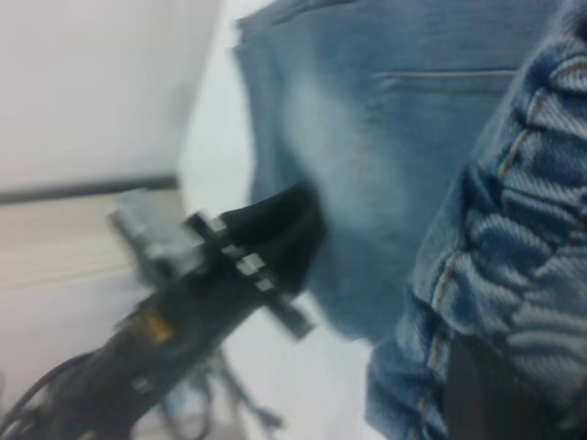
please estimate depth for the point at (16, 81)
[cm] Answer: Roughly 69.4 cm from the viewpoint.
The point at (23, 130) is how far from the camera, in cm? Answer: Estimated at 80.3 cm.
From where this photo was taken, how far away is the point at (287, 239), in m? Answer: About 0.387 m.
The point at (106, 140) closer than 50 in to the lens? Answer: Yes.
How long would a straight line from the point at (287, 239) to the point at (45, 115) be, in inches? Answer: They're about 21.5 in apart.
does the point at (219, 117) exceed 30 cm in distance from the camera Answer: Yes.
